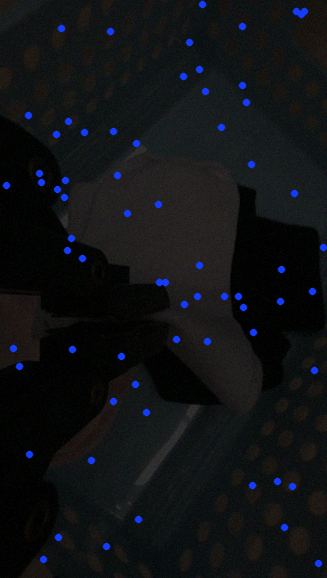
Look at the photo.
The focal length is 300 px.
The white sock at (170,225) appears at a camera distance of 160 mm.
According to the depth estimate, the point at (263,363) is 160 mm from the camera.
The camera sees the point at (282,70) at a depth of 189 mm.
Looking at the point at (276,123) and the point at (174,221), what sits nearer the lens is the point at (174,221).
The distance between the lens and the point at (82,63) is 140 mm.
